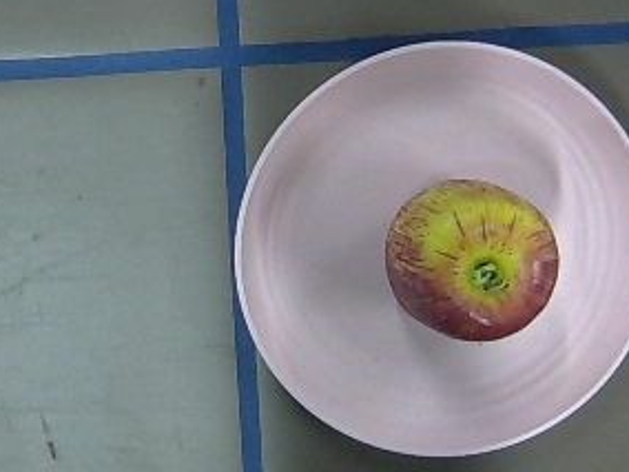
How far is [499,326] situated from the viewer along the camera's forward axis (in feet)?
1.49

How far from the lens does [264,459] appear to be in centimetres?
53.3

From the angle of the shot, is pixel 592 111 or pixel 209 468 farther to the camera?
pixel 209 468

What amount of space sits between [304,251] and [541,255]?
4.57 inches

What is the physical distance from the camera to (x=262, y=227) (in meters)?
0.50

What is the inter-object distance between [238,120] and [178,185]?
0.04 metres

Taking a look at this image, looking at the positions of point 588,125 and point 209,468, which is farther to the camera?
point 209,468

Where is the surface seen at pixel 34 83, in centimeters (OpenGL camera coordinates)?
(-13.6, 7.4, -48.5)

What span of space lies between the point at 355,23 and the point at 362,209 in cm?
9.0

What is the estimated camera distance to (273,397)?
52.7 cm

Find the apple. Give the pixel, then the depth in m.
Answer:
[472, 260], 0.447 m

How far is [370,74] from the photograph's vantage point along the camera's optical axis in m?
0.48

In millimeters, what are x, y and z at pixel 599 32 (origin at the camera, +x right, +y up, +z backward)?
(136, 99, -506)

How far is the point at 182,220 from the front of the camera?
0.51 meters

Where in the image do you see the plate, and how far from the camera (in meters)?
[331, 322], 0.515 meters

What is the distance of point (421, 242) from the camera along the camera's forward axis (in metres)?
0.45

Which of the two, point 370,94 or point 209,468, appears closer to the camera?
point 370,94

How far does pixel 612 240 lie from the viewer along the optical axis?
0.51 m

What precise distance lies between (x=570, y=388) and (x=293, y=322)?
13.8 cm
